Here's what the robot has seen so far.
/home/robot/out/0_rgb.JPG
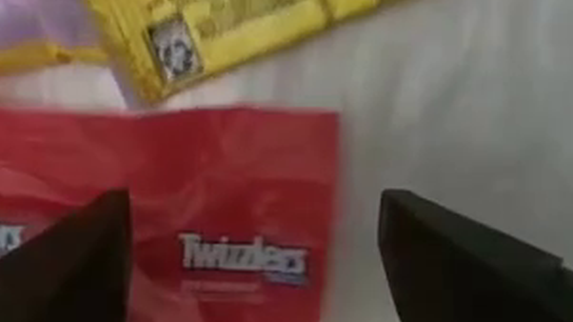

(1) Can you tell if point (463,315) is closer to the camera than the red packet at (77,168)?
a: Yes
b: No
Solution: a: Yes
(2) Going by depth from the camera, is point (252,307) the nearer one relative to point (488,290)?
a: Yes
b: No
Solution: b: No
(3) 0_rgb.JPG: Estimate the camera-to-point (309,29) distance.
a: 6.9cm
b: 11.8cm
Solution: b: 11.8cm
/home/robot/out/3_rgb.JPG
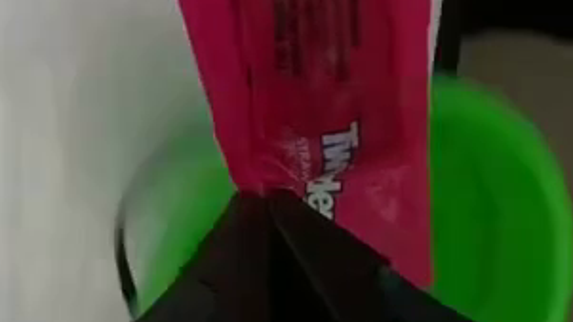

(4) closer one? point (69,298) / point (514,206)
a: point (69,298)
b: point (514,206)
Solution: b: point (514,206)
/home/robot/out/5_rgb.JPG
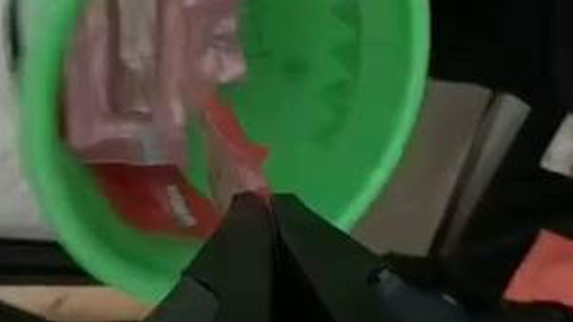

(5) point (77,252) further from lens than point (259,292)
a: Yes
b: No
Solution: a: Yes
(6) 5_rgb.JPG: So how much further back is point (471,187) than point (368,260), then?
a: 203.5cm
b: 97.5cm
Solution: a: 203.5cm
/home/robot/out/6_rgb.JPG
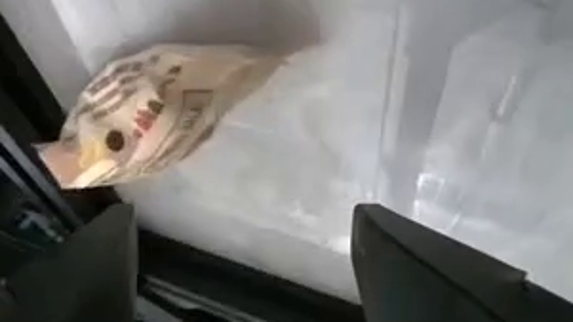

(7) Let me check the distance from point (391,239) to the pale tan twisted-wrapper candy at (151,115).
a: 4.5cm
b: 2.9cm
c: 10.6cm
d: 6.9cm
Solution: a: 4.5cm
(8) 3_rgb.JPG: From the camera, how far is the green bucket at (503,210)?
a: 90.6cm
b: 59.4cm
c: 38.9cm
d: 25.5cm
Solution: d: 25.5cm
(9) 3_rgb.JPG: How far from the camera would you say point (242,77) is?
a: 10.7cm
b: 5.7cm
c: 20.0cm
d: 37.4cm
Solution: a: 10.7cm
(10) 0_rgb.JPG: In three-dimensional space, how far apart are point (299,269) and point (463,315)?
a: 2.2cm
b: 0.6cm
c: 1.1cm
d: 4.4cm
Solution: d: 4.4cm
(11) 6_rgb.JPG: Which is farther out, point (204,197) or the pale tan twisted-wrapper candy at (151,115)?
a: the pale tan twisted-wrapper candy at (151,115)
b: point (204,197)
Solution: b: point (204,197)
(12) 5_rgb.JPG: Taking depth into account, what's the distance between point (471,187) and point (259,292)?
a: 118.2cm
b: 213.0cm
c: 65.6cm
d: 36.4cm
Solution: b: 213.0cm
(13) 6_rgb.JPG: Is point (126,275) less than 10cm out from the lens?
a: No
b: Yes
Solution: b: Yes
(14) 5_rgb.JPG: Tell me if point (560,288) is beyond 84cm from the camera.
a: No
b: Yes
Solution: b: Yes
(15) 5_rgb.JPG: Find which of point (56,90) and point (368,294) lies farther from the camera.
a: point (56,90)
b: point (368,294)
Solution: a: point (56,90)
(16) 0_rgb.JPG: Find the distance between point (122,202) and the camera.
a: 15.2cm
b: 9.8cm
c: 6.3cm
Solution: b: 9.8cm
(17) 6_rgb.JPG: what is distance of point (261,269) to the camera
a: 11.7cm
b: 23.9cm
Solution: b: 23.9cm
